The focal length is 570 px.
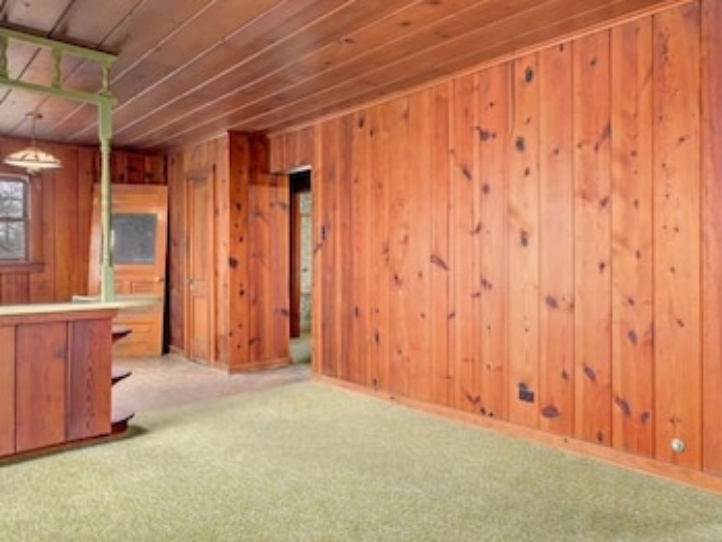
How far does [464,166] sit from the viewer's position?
3719mm

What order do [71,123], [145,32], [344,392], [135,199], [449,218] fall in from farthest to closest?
[135,199]
[71,123]
[344,392]
[449,218]
[145,32]

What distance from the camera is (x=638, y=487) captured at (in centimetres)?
256

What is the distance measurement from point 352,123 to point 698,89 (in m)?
2.83

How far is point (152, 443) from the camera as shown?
3589 mm

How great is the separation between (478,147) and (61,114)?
13.1ft

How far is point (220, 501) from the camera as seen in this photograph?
105 inches

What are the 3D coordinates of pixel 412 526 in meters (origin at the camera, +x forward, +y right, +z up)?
(2.33, 0.23, -1.04)

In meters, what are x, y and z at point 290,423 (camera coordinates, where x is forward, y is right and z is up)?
(3.90, -0.42, -1.00)

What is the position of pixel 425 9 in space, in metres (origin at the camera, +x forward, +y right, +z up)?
(2.75, 0.34, 1.30)

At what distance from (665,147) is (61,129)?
5.80 m

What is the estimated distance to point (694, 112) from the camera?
2461mm

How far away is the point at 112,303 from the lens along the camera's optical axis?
371 cm

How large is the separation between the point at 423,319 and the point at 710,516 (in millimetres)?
2257

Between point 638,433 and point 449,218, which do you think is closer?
point 638,433

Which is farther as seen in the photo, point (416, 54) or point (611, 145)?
point (416, 54)

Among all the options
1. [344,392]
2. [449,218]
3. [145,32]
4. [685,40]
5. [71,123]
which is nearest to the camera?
[685,40]

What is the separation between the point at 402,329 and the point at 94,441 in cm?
206

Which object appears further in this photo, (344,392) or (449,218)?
(344,392)

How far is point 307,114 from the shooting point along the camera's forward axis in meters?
4.99

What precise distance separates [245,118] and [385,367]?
260 centimetres

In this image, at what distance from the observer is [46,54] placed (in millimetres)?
3755

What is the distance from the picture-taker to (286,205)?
603 cm
